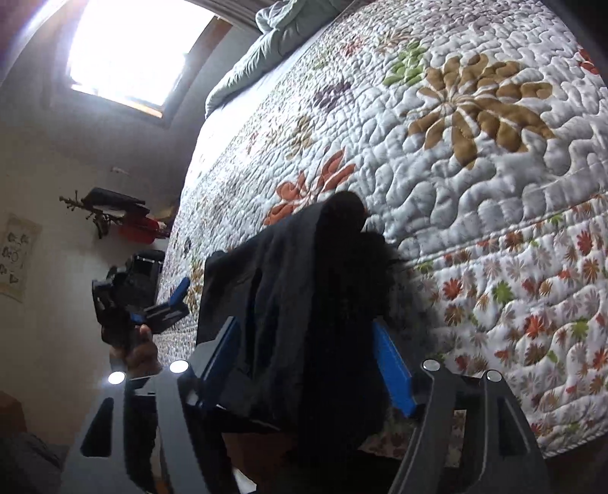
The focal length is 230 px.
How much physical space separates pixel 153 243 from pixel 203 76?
194.4 cm

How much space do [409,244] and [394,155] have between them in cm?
7.7

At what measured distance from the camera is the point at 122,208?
190.4 cm

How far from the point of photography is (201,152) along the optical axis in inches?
47.88

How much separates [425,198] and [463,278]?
63 mm

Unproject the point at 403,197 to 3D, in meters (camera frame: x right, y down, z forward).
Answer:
(0.076, -0.047, 0.164)

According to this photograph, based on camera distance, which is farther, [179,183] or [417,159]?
[179,183]

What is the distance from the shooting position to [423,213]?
0.15m

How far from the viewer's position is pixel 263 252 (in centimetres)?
21.6

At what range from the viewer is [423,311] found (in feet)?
0.47

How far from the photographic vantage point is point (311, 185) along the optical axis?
0.26 m

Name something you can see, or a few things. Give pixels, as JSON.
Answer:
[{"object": "pants", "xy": [304, 303]}, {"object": "bright window", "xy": [129, 49]}]

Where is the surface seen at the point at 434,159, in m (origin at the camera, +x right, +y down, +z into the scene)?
(0.098, -0.075, 0.144)

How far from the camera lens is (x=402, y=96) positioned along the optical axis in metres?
0.17

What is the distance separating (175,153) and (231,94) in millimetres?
1730

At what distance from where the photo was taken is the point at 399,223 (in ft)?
0.55

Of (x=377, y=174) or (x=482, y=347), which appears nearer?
(x=482, y=347)

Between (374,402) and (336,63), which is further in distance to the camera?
(336,63)
